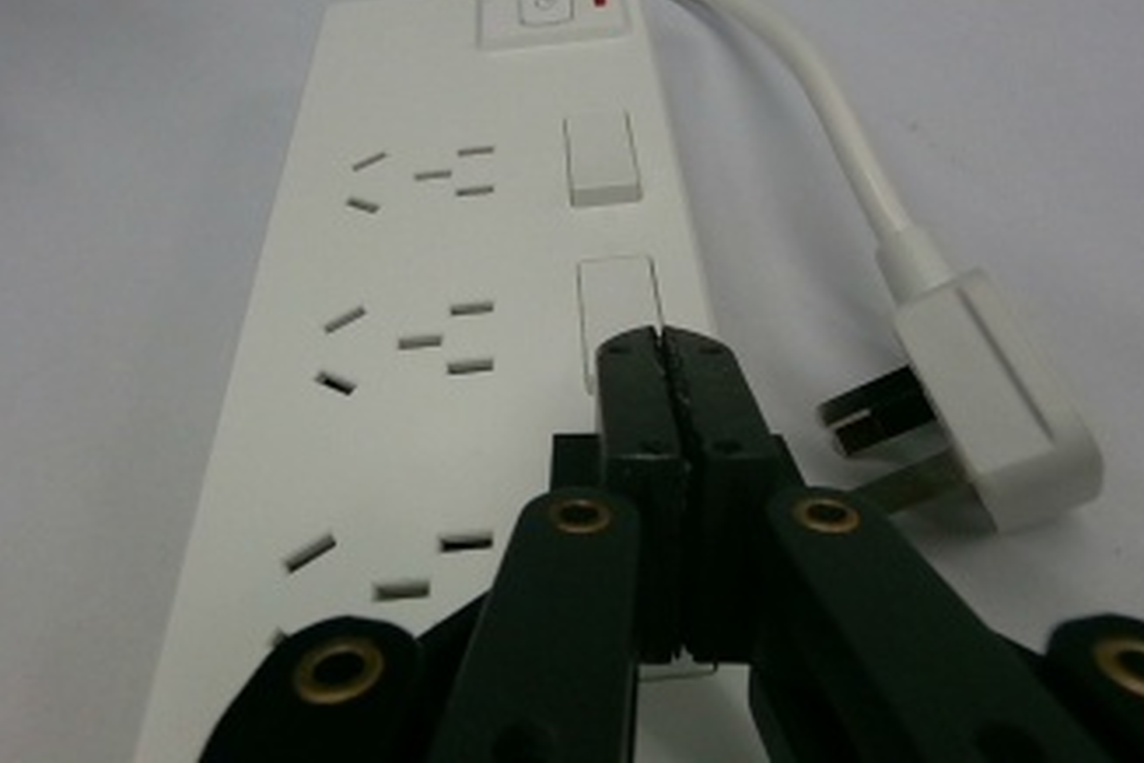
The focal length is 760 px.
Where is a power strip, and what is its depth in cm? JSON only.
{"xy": [477, 243], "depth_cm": 14.4}
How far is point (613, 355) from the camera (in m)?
0.098
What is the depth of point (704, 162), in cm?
19.0
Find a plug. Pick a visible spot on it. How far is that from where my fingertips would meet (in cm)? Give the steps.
Where the fingertips would meet: at (653, 401), depth: about 11.2 cm
Plug: at (977, 383), depth: about 10.9 cm
Forward = object depth - fingertip depth = 10.9 - 11.2 = -0.3 cm
Right of the fingertips: about 4.7 cm
Down from the fingertips: about -0.3 cm
Straight-line distance = sqrt(forward^2 + right^2 + down^2) = sqrt((-0.3)^2 + 4.7^2 + (-0.3)^2) = 4.7 cm
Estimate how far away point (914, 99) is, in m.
0.199
